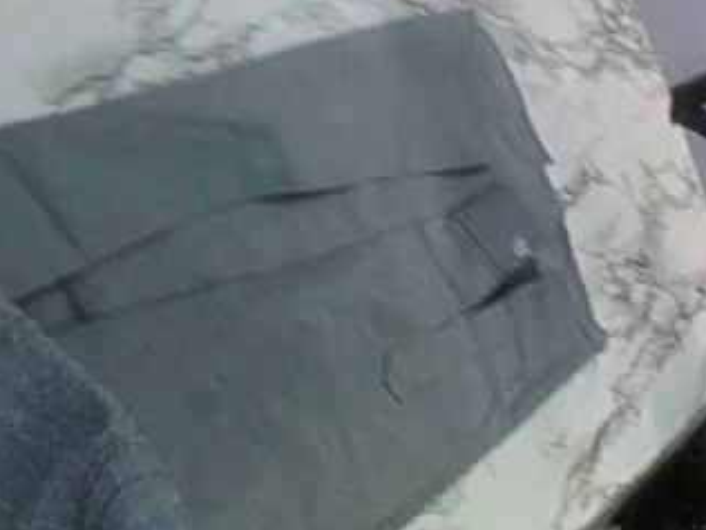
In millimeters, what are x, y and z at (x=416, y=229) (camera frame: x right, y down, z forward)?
(36, -20, 422)

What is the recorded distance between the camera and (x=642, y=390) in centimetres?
53.6

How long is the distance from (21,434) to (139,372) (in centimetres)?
5.9

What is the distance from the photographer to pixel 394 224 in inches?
16.29

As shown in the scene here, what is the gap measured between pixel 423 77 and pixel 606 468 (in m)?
0.290

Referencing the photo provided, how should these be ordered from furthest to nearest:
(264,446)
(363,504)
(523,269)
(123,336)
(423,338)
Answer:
1. (523,269)
2. (423,338)
3. (363,504)
4. (264,446)
5. (123,336)

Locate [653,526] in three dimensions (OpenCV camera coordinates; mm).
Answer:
(230, 187, 513)

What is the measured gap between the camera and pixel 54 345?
28.9 centimetres

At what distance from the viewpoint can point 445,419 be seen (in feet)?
1.358

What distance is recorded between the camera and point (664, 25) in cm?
67.5

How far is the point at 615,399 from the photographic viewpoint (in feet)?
1.688

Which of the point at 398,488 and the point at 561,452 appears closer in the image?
the point at 398,488

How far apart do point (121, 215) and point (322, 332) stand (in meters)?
0.114

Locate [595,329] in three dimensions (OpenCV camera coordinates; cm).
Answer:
(16.9, 4.2, 50.7)

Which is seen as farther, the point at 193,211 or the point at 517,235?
the point at 517,235

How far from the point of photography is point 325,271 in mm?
379

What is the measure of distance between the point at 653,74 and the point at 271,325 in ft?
1.504

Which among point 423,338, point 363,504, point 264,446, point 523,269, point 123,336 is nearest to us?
point 123,336

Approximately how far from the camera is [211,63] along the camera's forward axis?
369 millimetres

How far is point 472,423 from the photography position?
42.6 cm

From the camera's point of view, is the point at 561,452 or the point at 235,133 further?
the point at 561,452

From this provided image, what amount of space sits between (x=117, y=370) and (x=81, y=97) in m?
0.128

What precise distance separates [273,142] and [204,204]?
49mm
